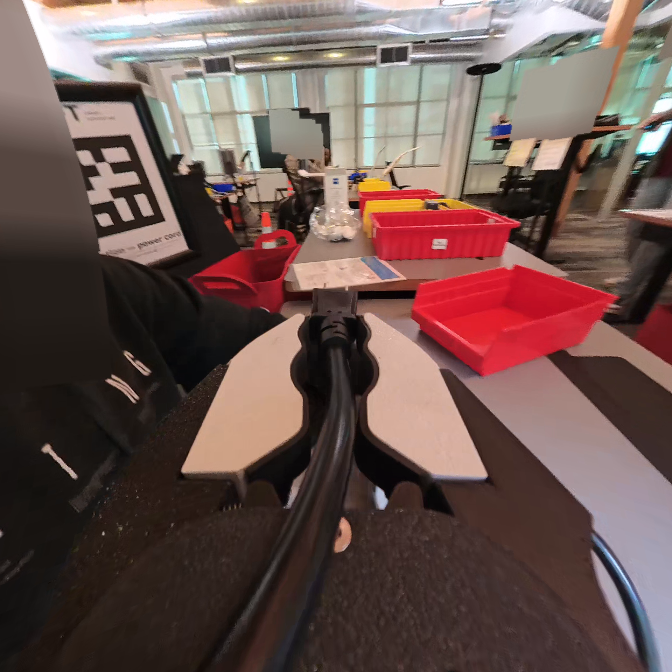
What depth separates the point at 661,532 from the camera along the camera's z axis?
289 mm

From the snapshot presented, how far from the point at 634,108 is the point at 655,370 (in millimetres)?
6633

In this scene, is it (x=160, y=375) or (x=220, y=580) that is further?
(x=160, y=375)

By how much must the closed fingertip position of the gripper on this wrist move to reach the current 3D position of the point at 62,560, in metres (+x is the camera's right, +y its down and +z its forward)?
(-0.200, 0.173, 0.063)

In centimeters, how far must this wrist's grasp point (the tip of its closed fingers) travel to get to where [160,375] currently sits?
28.1

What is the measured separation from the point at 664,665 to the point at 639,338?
221.4 centimetres

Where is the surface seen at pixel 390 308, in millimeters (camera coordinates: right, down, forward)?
(141, -71, 729)

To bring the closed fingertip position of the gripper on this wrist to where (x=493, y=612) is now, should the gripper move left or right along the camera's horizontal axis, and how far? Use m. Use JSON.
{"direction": "right", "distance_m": 0.023}

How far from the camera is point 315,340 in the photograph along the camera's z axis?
135 mm

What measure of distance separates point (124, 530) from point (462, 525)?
0.063m

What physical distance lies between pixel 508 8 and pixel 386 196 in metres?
5.236

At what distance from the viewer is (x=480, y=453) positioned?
6.7 centimetres

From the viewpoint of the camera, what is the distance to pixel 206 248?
41.41 inches

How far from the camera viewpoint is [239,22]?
13.349 feet

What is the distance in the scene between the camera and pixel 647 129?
82.12 inches

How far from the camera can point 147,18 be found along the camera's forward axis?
13.234 ft

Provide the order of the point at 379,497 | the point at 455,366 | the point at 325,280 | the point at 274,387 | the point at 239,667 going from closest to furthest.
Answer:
1. the point at 239,667
2. the point at 274,387
3. the point at 379,497
4. the point at 455,366
5. the point at 325,280

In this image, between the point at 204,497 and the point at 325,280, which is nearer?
the point at 204,497

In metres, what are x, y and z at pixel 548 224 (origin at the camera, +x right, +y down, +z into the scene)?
(2.162, -1.132, 2.862)

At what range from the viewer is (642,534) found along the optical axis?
28.8 cm

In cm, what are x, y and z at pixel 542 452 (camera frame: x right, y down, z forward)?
(27.1, 15.3, 36.9)

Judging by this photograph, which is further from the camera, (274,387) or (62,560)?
(62,560)

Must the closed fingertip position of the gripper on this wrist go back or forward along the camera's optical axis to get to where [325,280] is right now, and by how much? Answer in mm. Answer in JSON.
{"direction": "forward", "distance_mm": 620}

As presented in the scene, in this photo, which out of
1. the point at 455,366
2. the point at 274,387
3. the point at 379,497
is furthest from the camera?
the point at 455,366

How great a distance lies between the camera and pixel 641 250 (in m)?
1.925

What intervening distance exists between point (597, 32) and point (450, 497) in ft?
21.763

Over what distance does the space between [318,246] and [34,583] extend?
102.0 cm
